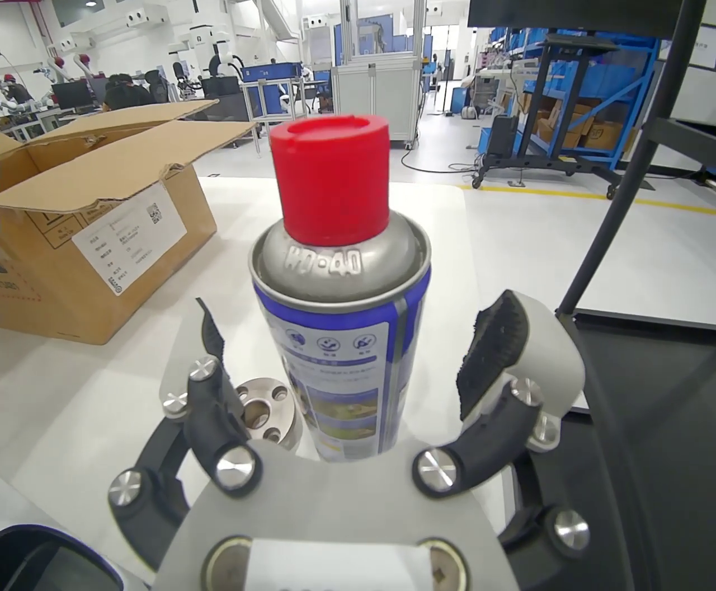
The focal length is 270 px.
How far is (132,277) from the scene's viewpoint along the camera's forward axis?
0.293m

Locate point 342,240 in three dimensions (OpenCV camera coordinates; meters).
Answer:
(-0.002, -0.013, 0.075)

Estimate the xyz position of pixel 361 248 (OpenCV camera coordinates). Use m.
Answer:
(0.003, -0.011, 0.075)

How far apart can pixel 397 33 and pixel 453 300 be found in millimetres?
4152

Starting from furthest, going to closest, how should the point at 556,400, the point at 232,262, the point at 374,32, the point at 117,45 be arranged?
1. the point at 117,45
2. the point at 374,32
3. the point at 232,262
4. the point at 556,400

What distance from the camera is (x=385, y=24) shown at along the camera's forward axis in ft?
9.807

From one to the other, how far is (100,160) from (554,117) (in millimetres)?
3155

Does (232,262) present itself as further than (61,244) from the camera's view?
Yes

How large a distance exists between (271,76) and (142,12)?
3978mm

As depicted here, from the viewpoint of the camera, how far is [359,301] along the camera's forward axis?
7.2 cm

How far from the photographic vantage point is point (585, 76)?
188.7cm

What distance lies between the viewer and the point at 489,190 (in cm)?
209.9

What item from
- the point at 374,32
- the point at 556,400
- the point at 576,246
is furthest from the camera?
the point at 374,32

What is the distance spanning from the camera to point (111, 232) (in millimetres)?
263

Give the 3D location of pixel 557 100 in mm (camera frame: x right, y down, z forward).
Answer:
(1770, -1602, 2094)

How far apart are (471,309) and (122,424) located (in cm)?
32.5

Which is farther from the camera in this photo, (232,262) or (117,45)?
(117,45)

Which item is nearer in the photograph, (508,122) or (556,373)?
(556,373)

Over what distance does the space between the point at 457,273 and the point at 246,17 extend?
272.80 inches

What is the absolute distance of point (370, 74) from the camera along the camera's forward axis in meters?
2.760

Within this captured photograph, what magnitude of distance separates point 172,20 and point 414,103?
203.49 inches

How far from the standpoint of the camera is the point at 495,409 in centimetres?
6.9

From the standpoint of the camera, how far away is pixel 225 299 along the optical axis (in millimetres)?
309
